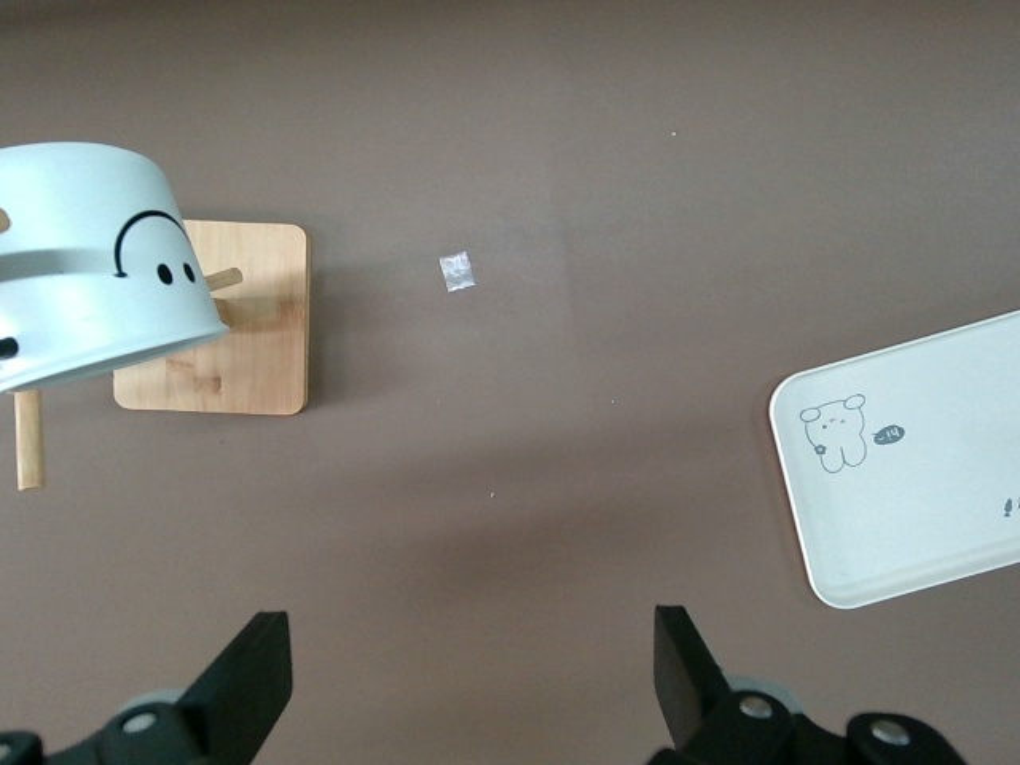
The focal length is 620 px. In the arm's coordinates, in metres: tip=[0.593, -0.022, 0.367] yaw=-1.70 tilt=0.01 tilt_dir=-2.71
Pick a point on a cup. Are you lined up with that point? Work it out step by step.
Cup: pixel (88, 263)
Where the gripper would land: (501, 419)
Offset right in the picture ≈ -0.156 m
Offset up in the picture ≈ 0.107 m
Picture right, in the arm's axes = (cos(yaw), sin(yaw)) = (cos(-1.70), sin(-1.70)) = (-0.129, -0.992)
Picture up, in the arm's axes = (-sin(yaw), cos(yaw)) = (0.992, -0.129)
Move = offset right × picture right + offset up × picture up = -0.156 × (-0.129, -0.992) + 0.107 × (0.992, -0.129) = (0.126, 0.141) m
Target = tip + move = (0.593, -0.022) + (0.126, 0.141) = (0.719, 0.119) m
Length of the move = √(0.126² + 0.141²) = 0.189 m
Lined up (within 0.02 m)? 0.189 ≥ 0.02, so no
